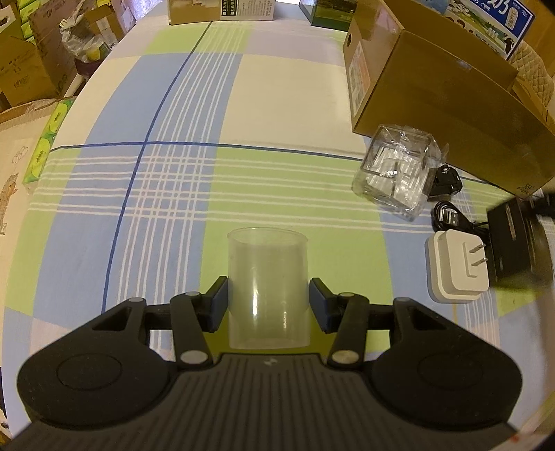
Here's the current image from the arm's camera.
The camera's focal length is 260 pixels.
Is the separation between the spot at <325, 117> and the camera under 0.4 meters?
Yes.
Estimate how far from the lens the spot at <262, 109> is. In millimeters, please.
It's about 250 millimeters away.
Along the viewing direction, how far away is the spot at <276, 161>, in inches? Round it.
9 inches, roughly.
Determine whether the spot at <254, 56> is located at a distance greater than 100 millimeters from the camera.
Yes.
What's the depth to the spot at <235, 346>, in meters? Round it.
I'd say 0.13 meters.
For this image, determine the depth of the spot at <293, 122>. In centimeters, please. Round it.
25 centimeters, roughly.
